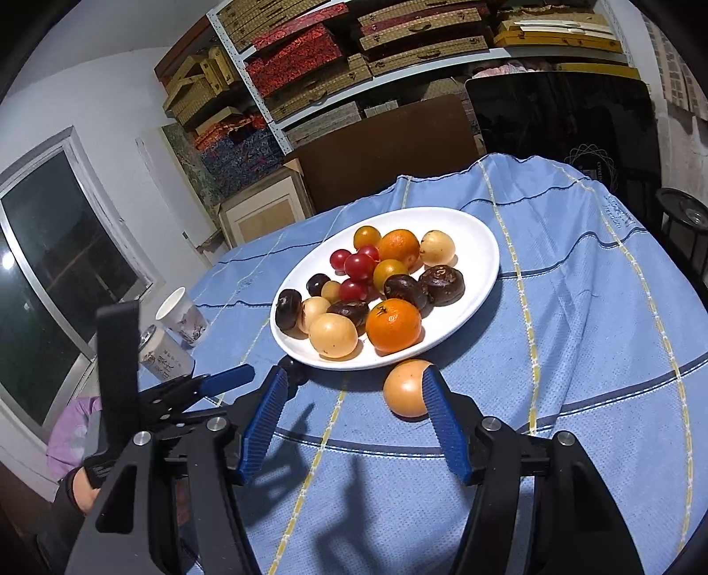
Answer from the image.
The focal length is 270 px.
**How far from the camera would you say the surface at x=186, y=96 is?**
about 105.0 centimetres

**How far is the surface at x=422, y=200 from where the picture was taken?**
about 43.8 centimetres

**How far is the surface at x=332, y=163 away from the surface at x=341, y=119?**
about 23.3 centimetres

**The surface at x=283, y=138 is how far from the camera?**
about 118.1 centimetres

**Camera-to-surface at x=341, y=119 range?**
about 108.1 centimetres

